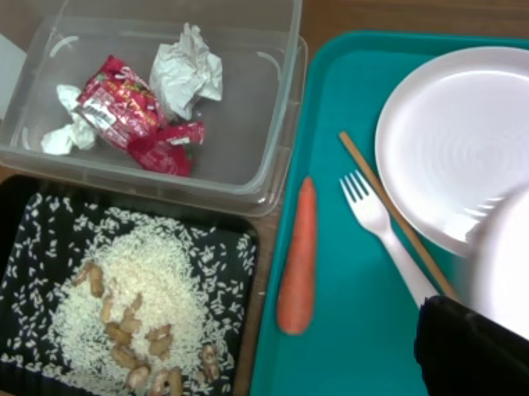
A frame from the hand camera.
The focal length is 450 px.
Input: Suppose the picture were reflected as in a mirror. Where would the red wrapper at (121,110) sit relative to the gripper, right or left?
Output: right
Input: To line up the gripper with the orange carrot, which way, right or left, should the gripper be moved in the camera's view?
Output: right
Input: Which side edge of the image, right or left, would the plate at (497,111) reach first if pushed sideways along the shortest route out?
Output: right
Input: To centre the black tray at (22,382) in a zoomed-in view, which direction should the view window pan, left or right?
Output: left
Input: If a vertical line through the gripper splits the frame and I delete the piece lacking the red wrapper, is it the left or right piece that gets deleted?
Output: right
